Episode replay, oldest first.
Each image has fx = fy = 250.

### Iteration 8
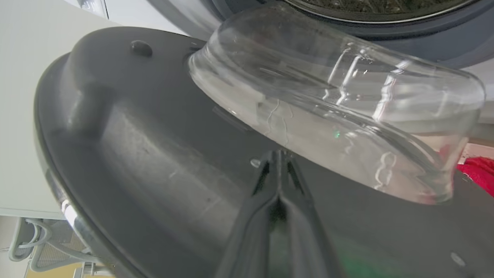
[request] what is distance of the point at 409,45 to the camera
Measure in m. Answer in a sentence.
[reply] The photo places the point at 409,45 at a depth of 0.340 meters.

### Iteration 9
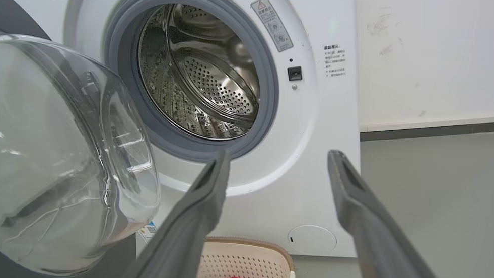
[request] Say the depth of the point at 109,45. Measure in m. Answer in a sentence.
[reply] The point at 109,45 has a depth from the camera of 0.489 meters.

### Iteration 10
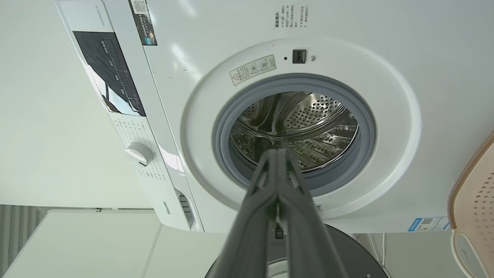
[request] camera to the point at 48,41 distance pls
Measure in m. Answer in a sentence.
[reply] From where the picture was taken, the point at 48,41 is about 1.012 meters away.
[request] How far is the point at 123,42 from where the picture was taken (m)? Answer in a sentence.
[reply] The camera sees the point at 123,42 at a depth of 0.411 meters.
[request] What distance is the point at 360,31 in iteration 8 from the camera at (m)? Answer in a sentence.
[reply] Along the camera's viewing axis, the point at 360,31 in iteration 8 is 0.407 meters out.
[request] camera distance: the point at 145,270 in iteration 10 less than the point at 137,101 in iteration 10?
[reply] No
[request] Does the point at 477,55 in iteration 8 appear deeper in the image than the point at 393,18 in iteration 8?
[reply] No
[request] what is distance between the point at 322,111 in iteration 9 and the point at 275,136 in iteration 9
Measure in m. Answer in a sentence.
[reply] The real-world distance between the point at 322,111 in iteration 9 and the point at 275,136 in iteration 9 is approximately 0.111 meters.
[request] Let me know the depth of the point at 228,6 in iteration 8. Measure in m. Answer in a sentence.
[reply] From where the picture was taken, the point at 228,6 in iteration 8 is about 0.334 meters away.
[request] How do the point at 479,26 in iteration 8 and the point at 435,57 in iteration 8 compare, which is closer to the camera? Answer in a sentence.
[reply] Checking the point at 479,26 in iteration 8 against the point at 435,57 in iteration 8, the one with less depth is the point at 479,26 in iteration 8.
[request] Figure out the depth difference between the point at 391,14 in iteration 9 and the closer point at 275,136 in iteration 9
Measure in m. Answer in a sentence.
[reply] The distance from the camera to the point at 391,14 in iteration 9 exceeds that to the point at 275,136 in iteration 9 by 0.309 meters.
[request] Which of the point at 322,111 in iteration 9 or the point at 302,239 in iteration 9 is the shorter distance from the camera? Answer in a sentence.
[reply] Of the two, the point at 322,111 in iteration 9 and the point at 302,239 in iteration 9, the one nearest the camera is the point at 322,111 in iteration 9.
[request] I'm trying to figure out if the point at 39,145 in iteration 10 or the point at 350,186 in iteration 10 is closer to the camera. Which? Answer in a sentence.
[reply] The nearer to the camera, of the point at 39,145 in iteration 10 and the point at 350,186 in iteration 10, is the point at 350,186 in iteration 10.
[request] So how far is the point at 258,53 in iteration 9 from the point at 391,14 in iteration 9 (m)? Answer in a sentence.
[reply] As the crow flies, the point at 258,53 in iteration 9 to the point at 391,14 in iteration 9 is 0.659 meters.
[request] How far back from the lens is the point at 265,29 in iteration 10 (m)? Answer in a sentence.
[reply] The estimated depth of the point at 265,29 in iteration 10 from the camera is 0.370 meters.
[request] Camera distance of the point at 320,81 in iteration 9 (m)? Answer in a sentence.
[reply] The distance between the lens and the point at 320,81 in iteration 9 is 0.388 meters.
